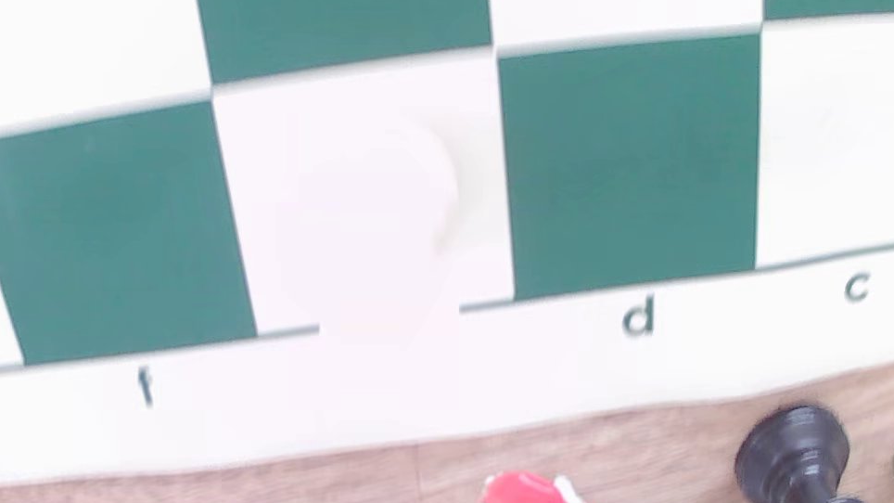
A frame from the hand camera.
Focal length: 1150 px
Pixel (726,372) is 0.0 centimetres above the work surface.
